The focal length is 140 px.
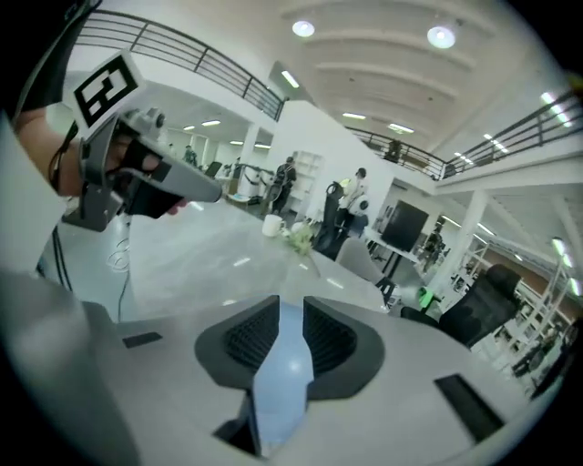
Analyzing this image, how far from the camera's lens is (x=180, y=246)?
397 mm

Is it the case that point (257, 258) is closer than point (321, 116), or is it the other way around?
point (257, 258)

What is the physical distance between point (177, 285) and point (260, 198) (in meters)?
4.08

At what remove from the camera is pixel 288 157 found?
3742 mm

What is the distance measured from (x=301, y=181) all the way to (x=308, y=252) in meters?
3.64

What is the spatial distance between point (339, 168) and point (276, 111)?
3.15 metres

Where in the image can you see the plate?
(281, 383)

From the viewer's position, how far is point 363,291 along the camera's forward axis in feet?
1.56

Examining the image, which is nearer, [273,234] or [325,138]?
[273,234]

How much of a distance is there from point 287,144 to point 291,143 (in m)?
0.13

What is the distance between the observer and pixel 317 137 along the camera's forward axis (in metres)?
3.43

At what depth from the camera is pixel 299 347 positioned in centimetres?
23.0

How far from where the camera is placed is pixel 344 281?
1.665 feet

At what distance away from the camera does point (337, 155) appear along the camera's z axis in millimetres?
3324

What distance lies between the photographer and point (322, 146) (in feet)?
11.29

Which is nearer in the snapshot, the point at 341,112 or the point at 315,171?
the point at 315,171

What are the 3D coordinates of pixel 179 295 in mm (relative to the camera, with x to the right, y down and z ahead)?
(-260, 153, 249)

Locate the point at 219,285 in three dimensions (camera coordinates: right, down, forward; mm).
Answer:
(-191, 148, 324)
